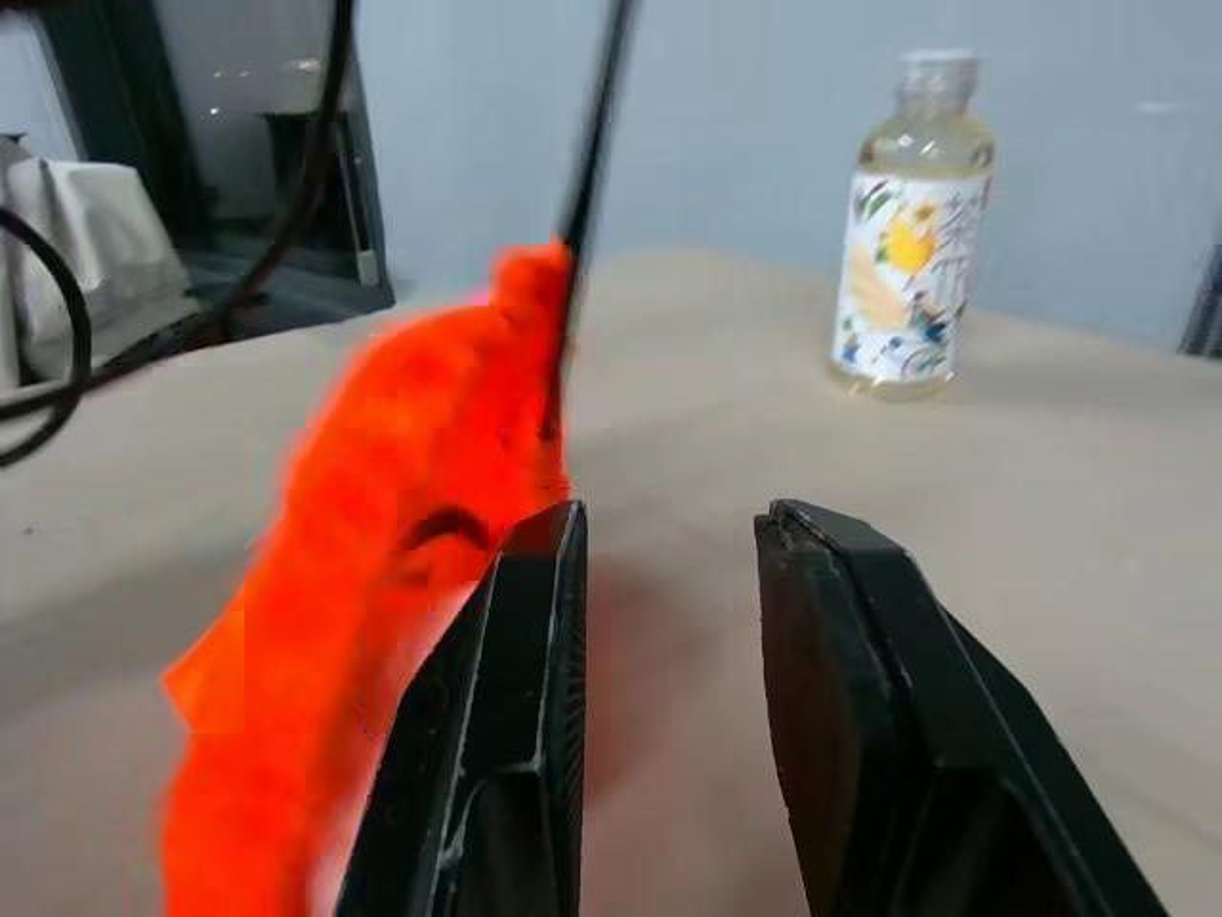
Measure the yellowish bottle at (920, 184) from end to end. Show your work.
Actual span ≈ 17.3 cm
Edges: (879, 392), (947, 49)
Span in pixels = √((947 - 879)² + (392 - 49)²) = 350 px
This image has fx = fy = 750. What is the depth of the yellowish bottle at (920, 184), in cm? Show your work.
Depth = focal length × actual span / span in pixels = 750 × 17.3 / 350 = 37.1 cm
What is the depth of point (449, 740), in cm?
6.0
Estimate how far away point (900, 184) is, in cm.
37.3
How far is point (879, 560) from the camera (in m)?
0.074
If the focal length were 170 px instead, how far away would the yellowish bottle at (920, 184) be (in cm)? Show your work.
Depth = focal length × actual span / span in pixels = 170 × 17.3 / 350 = 8.4 cm
